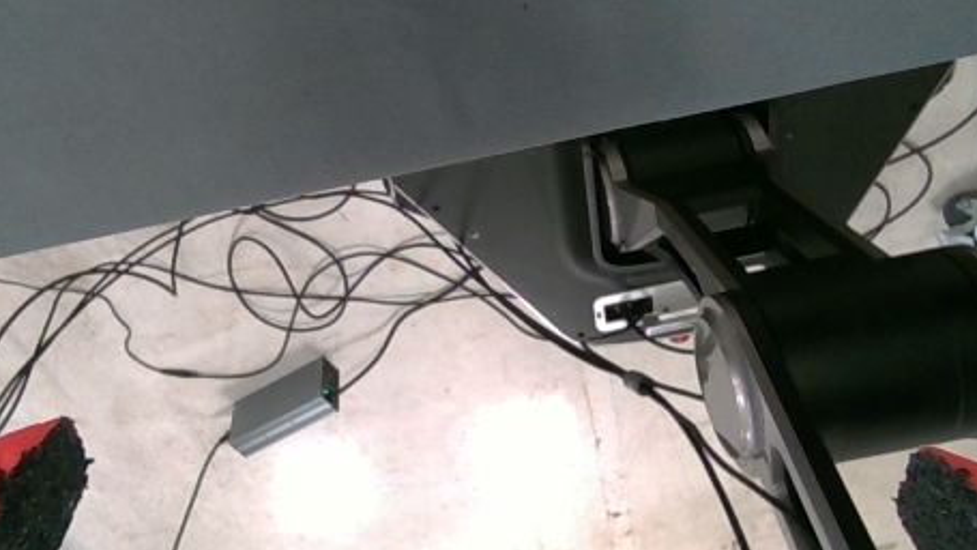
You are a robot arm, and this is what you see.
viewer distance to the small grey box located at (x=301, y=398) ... 130.2 centimeters
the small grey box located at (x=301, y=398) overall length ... 20.4 centimeters
